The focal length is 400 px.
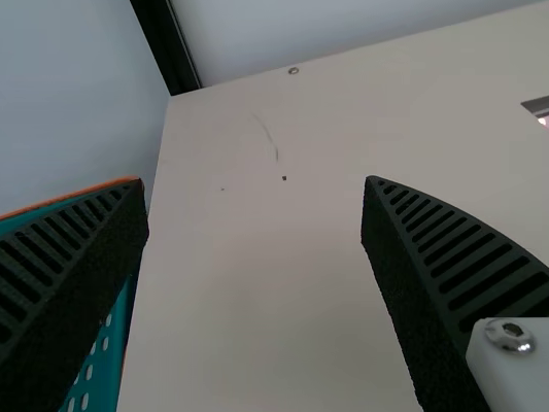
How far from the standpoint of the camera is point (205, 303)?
287mm

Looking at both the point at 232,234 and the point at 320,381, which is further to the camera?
the point at 232,234

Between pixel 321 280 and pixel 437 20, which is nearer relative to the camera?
pixel 321 280

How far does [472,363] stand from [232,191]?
30.8 cm

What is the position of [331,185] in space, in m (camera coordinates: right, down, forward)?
(0.048, -0.017, 0.343)

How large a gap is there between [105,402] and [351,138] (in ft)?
0.949

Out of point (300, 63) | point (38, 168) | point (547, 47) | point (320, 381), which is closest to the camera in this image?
point (320, 381)

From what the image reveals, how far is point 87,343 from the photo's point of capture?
0.328 ft

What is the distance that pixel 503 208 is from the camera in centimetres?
29.0

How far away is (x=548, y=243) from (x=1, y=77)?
0.651 meters

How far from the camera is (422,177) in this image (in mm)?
328

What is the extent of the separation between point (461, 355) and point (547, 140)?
13.09 inches

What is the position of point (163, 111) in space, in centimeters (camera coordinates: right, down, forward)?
(-16.9, -14.4, 60.5)

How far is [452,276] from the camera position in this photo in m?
0.087

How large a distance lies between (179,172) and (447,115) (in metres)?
0.266

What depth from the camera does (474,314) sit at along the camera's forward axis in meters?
0.079

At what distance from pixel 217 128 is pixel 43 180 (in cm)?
38.7

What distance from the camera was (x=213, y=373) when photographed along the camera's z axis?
0.822 ft

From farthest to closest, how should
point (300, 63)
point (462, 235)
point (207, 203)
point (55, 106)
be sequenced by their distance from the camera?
1. point (55, 106)
2. point (300, 63)
3. point (207, 203)
4. point (462, 235)

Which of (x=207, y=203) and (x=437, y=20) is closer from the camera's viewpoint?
(x=207, y=203)

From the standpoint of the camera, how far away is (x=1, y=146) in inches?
24.01

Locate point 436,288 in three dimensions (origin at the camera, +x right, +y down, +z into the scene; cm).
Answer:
(3.4, 1.7, 8.5)

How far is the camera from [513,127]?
347mm
